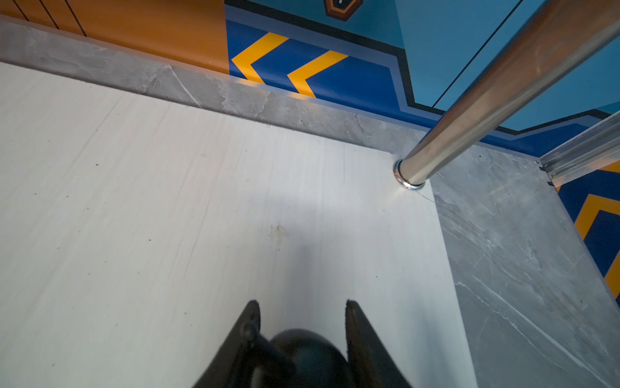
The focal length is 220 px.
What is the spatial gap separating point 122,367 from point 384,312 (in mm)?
141

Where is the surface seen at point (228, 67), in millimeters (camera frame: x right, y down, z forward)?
(-111, -168, 327)

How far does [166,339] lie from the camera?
11.0 cm

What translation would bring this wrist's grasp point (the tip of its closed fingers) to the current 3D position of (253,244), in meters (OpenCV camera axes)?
(-0.031, -0.016, 0.046)

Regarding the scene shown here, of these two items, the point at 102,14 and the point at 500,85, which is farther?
the point at 102,14

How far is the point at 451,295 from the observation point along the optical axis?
15.2 centimetres

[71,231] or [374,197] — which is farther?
[374,197]

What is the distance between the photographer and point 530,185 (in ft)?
1.09

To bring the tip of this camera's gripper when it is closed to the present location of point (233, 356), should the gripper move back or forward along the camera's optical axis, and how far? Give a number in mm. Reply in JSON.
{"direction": "back", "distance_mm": 29}

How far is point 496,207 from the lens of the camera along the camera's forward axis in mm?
295

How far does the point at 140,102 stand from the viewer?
172 mm

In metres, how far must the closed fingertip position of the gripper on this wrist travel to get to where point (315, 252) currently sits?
0.05

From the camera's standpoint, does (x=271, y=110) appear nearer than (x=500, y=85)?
No

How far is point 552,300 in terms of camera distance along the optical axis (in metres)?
0.25

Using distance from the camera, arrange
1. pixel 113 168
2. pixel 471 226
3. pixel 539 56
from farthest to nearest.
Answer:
1. pixel 471 226
2. pixel 113 168
3. pixel 539 56

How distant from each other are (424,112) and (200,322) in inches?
15.49

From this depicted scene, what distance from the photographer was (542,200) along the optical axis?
0.32 m

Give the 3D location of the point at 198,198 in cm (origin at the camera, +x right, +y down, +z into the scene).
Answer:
(-7.0, 0.7, 14.6)

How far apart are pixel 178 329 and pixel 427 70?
0.38m

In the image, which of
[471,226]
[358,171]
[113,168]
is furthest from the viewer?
[471,226]

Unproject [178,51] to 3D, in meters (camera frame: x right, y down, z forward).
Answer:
(-0.180, -0.184, 0.314)

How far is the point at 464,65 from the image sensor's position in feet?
0.96

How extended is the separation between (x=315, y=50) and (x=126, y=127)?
0.786ft

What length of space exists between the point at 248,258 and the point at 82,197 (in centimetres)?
10.6

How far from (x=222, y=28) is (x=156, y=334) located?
1.045 ft

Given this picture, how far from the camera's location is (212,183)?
0.504 ft

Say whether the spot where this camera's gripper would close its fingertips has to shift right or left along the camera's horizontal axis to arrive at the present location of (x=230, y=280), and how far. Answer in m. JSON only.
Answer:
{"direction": "left", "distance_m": 0.041}
